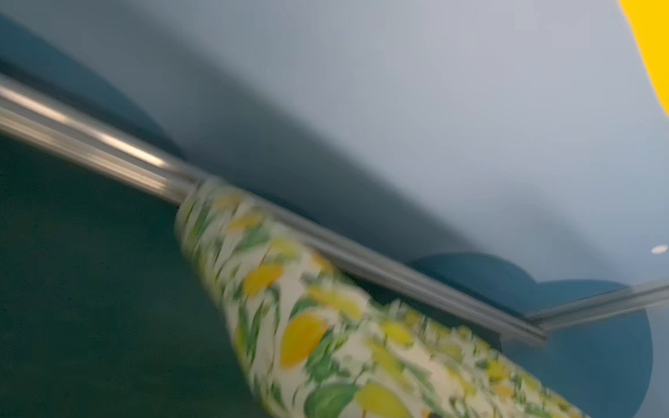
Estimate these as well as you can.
(1) Distance of the spot at 651,278 from the lens (centimeters)? Answer in a sentence.
Solution: I'd say 64 cm.
(2) Estimate the camera's range to the spot at 55,50. [centimeters] Answer in a sentence.
Solution: The spot at 55,50 sits about 37 cm away.
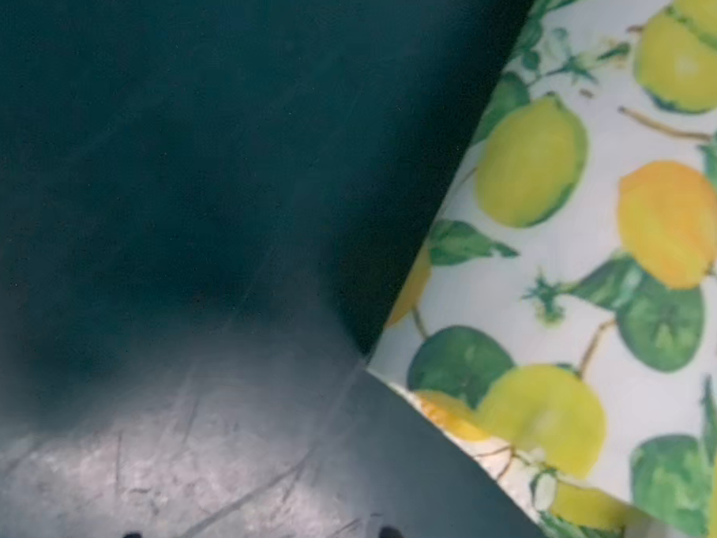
(3) Distance of the spot at 69,401 from the lens (centimeters)? Answer in a sentence.
Solution: I'd say 12 cm.
(4) Estimate the camera's range to the spot at 24,176. [centimeters] Answer in a sentence.
Solution: The spot at 24,176 sits about 10 cm away.
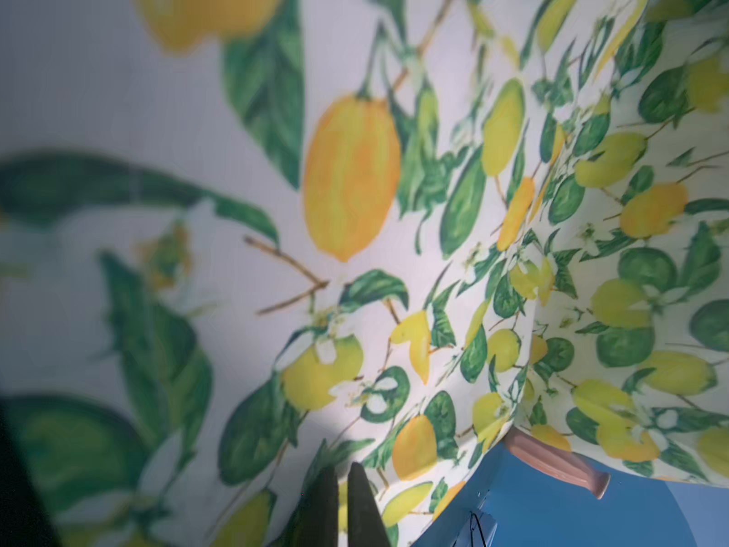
(5) Distance of the spot at 341,335 from the lens (centimeters)? Answer in a sentence.
Solution: I'd say 8 cm.
(6) Estimate the camera's range to the spot at 555,286. [centimeters] Answer in a sentence.
Solution: The spot at 555,286 sits about 17 cm away.
